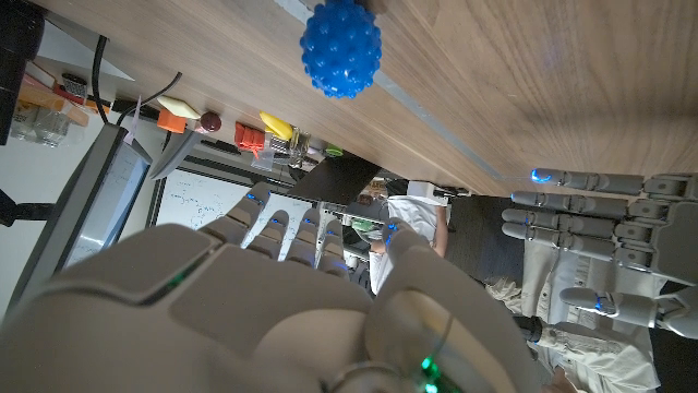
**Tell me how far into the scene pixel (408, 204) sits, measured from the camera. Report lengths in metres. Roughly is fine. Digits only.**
1.75

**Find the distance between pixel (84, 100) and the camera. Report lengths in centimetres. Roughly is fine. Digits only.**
107

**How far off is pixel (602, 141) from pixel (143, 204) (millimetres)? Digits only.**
1995

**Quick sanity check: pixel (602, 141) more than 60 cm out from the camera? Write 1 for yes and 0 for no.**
0

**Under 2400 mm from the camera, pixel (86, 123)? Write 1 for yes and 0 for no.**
1

